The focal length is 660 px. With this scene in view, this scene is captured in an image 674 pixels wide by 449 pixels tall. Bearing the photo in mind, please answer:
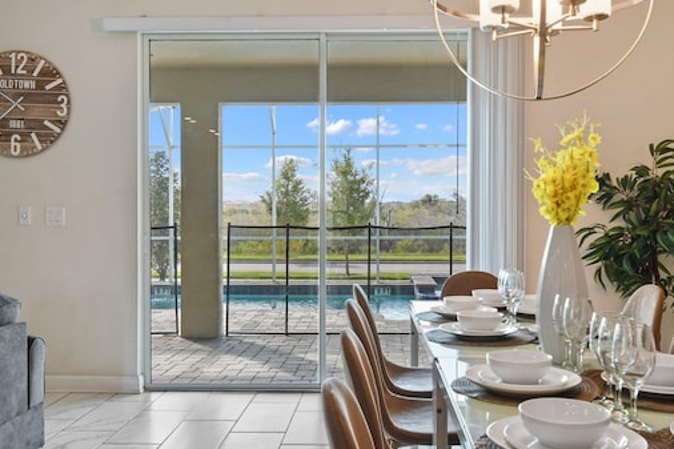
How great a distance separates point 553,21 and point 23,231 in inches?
148

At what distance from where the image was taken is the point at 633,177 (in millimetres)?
4102

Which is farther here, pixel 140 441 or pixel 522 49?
pixel 522 49

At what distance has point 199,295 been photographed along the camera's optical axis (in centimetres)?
468

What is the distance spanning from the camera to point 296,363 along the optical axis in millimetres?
4567

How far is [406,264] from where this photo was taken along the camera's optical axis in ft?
14.9

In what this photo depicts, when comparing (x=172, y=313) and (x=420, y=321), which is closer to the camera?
(x=420, y=321)

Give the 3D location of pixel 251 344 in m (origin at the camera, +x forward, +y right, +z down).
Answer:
(4.67, -0.60, 0.84)

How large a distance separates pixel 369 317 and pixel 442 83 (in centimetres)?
222

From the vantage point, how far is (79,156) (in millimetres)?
4481

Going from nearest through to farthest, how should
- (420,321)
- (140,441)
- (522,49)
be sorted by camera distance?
1. (420,321)
2. (140,441)
3. (522,49)

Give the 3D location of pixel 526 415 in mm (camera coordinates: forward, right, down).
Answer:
(1248, 362, 363)

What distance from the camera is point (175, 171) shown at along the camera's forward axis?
15.1 ft

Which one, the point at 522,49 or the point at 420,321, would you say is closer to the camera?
the point at 420,321

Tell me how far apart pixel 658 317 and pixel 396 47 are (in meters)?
2.59

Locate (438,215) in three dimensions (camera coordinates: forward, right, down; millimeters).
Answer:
(4505, 705, -65)

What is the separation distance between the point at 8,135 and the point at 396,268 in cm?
279

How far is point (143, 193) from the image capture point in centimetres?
452

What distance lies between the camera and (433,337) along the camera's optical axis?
237cm

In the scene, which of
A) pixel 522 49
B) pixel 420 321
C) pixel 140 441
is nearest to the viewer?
pixel 420 321

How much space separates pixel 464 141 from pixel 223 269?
1.89 metres

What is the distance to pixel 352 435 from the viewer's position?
3.66 feet

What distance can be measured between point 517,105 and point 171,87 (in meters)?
2.36
